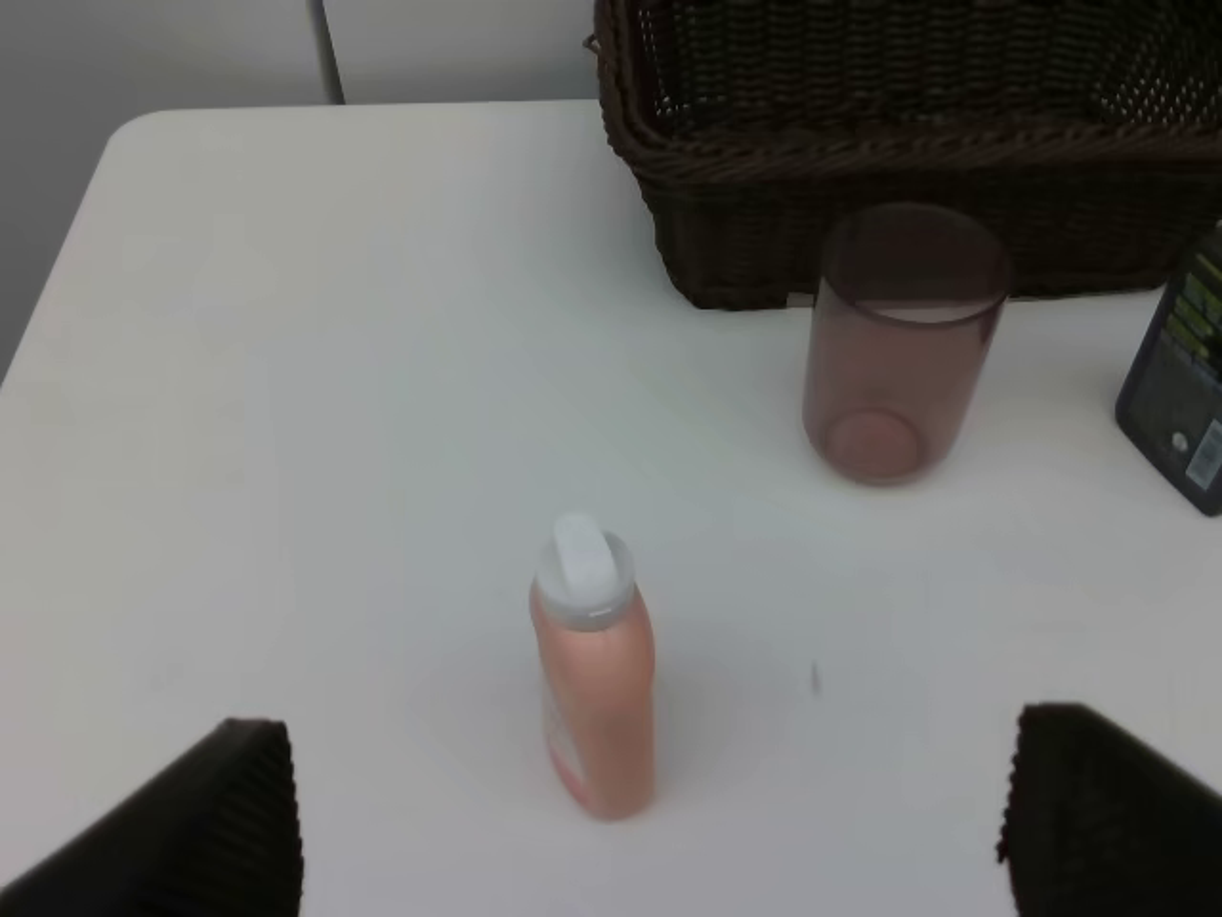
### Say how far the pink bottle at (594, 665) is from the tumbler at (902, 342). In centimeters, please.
16.7 centimeters.

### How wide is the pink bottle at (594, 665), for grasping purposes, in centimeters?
3.3 centimeters.

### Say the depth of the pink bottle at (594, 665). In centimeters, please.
31.8 centimeters.

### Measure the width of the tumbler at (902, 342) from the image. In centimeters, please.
6.4 centimeters.

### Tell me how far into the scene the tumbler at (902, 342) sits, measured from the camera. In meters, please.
0.404 meters.

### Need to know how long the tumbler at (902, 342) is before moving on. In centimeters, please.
10.9 centimeters.

